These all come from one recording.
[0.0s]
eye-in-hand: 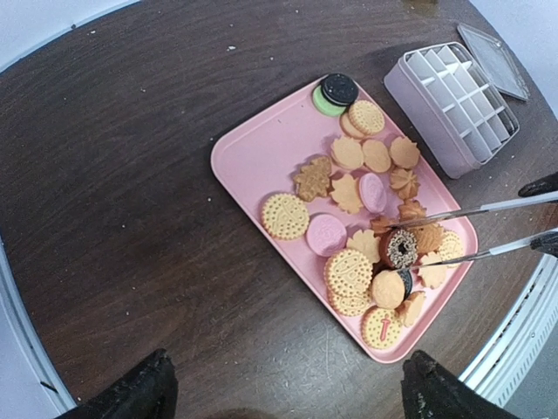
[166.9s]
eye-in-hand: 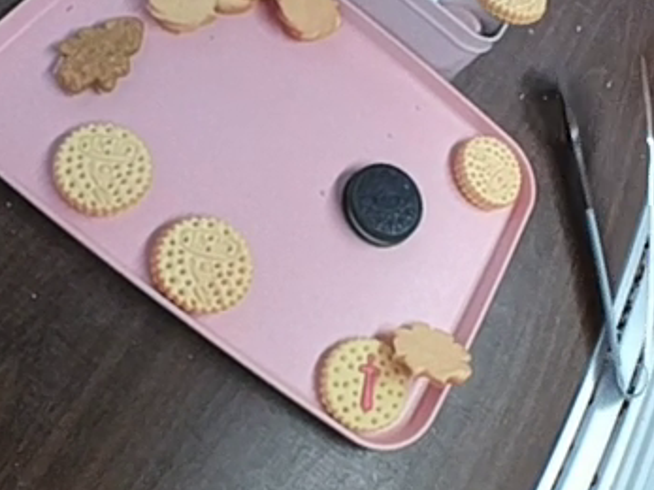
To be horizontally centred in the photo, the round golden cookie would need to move right.
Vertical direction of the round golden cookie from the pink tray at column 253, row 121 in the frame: down
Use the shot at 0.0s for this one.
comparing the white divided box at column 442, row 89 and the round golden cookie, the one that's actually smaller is the round golden cookie.
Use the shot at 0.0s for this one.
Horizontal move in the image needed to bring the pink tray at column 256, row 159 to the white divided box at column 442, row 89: right.
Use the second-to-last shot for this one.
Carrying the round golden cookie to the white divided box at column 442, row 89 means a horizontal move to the right in the frame.
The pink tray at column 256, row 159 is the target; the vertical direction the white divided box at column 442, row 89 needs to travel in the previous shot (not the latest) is down.
